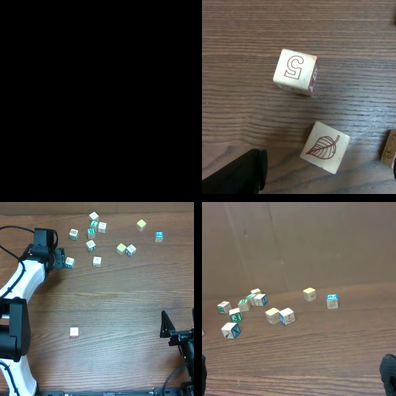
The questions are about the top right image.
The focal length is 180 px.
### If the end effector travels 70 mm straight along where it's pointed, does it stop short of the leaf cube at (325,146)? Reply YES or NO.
NO

